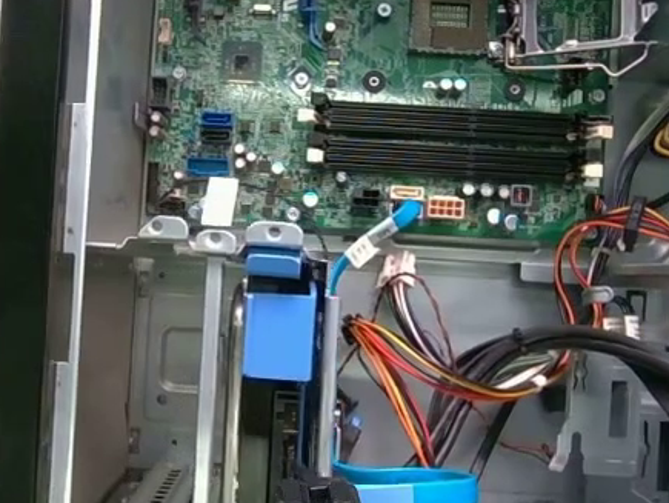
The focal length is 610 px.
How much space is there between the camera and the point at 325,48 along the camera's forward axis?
1.082 ft

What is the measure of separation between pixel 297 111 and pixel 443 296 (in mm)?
127

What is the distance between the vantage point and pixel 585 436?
0.944 ft

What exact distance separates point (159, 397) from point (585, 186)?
0.845ft

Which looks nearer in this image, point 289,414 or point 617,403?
point 289,414

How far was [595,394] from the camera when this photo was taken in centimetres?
28.9

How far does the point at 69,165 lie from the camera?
0.565 feet

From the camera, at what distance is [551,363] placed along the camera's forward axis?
300 millimetres

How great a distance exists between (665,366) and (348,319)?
0.140m

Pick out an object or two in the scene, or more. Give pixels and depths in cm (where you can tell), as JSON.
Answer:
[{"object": "disk", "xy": [286, 433], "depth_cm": 18.7}, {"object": "blue data cable", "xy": [402, 485]}]

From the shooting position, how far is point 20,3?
0.167 meters

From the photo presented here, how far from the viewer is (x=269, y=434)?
187 mm

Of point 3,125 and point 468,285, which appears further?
point 468,285

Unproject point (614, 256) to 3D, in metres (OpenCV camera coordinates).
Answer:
(0.140, 0.003, 0.319)

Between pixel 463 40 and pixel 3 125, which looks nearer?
pixel 3 125

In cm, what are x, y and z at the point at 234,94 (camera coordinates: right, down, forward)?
(-5.4, -8.4, 32.5)

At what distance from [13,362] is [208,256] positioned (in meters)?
0.064

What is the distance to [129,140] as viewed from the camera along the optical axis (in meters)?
0.302
